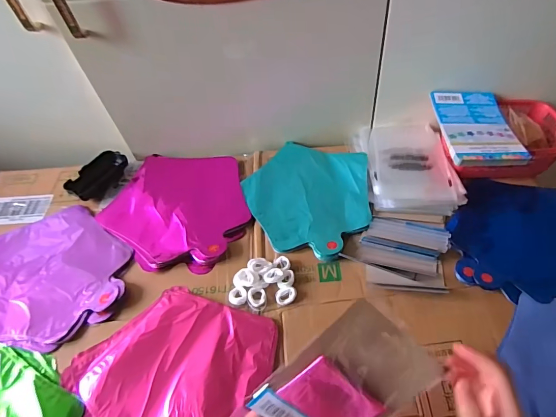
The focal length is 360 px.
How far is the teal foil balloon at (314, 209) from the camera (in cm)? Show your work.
Opposite edges: (243, 196), (368, 196)
Physical span ≈ 21.1 cm
Apparent span = 368 - 243 = 125 px
Distance from the camera = focal length * physical span / apparent span = 360 * 21.1 / 125 = 60.8 cm
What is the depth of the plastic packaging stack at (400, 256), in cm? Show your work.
Opposite edges: (343, 255), (442, 268)
Physical span ≈ 15.0 cm
Apparent span = sqrt((442 - 343)^2 + (268 - 255)^2) = 100 px
Distance from the camera = focal length * physical span / apparent span = 360 * 15.0 / 100 = 54.0 cm
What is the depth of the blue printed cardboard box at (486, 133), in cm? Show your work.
Opposite edges: (430, 94), (530, 160)
Physical span ≈ 19.5 cm
Apparent span = sqrt((530 - 430)^2 + (160 - 94)^2) = 120 px
Distance from the camera = focal length * physical span / apparent span = 360 * 19.5 / 120 = 58.5 cm
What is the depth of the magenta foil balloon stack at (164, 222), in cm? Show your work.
Opposite edges: (95, 216), (251, 216)
Physical span ≈ 26.1 cm
Apparent span = 251 - 95 = 156 px
Distance from the camera = focal length * physical span / apparent span = 360 * 26.1 / 156 = 60.2 cm
